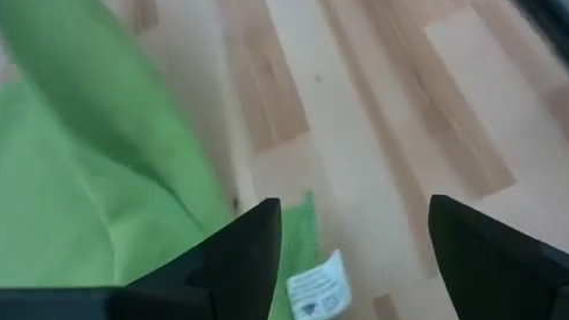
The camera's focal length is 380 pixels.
Width-wise, the white label comes in at 2.3 centimeters.
The white label sits 13.7 centimeters from the camera.
